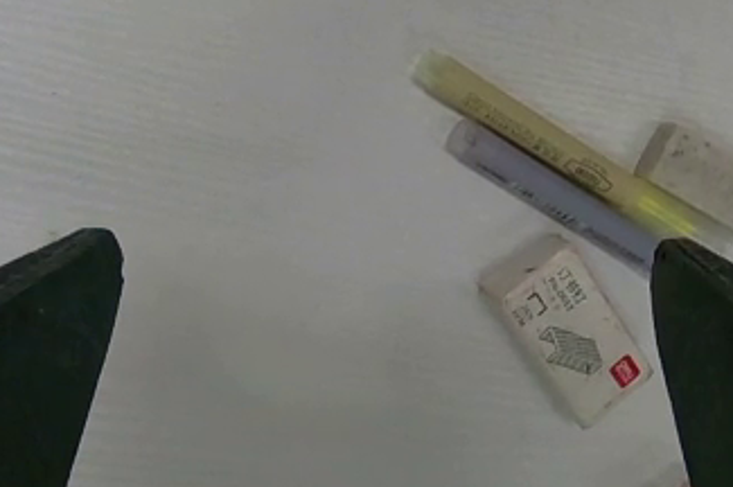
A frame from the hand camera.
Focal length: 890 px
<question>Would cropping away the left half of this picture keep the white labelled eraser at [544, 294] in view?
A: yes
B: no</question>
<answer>A</answer>
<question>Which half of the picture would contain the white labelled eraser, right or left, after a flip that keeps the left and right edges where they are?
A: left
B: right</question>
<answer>B</answer>
